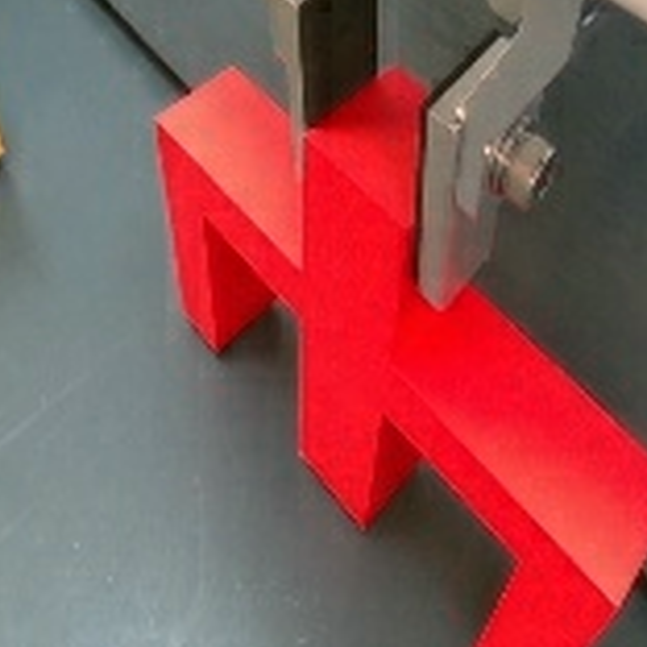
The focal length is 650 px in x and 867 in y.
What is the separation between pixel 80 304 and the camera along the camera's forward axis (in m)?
0.249

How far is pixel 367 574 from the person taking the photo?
0.664 ft

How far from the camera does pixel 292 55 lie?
0.442 feet

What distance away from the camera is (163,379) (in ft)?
0.769

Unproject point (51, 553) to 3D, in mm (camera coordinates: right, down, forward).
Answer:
(-84, 54, 203)

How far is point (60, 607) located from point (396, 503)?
106mm

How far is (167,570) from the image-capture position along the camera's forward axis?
20.1 cm

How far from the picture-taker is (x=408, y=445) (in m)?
0.201

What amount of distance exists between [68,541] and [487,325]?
0.138m

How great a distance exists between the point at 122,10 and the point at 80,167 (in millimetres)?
77

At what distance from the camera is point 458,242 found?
0.129m

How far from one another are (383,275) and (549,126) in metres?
0.103

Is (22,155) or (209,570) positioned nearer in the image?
(209,570)

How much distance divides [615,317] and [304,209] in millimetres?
109

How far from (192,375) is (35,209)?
9.4 cm

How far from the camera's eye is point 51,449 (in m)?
0.219

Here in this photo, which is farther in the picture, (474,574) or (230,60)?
(230,60)

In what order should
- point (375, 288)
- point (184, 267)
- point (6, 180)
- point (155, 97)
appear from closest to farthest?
point (375, 288) → point (184, 267) → point (6, 180) → point (155, 97)

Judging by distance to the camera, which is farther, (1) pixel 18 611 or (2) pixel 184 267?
(2) pixel 184 267

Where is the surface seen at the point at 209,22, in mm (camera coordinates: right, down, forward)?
(-50, -100, 291)

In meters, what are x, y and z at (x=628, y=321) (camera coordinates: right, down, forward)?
(0.096, 0.000, 0.200)

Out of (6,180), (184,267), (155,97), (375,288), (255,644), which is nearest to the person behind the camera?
(375,288)

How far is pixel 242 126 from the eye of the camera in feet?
0.635
